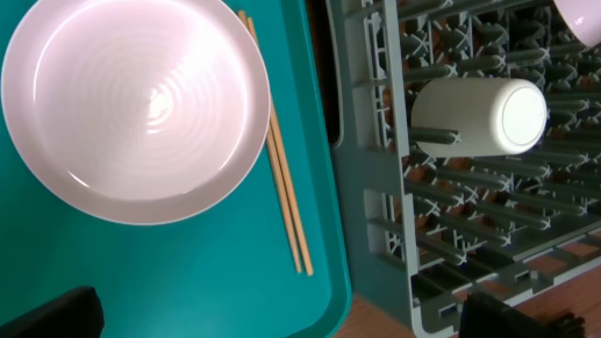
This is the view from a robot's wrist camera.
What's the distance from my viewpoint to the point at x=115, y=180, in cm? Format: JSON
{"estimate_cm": 28.4}
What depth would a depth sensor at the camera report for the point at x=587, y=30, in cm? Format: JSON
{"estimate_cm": 32.8}
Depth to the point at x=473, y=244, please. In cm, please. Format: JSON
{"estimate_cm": 42.5}
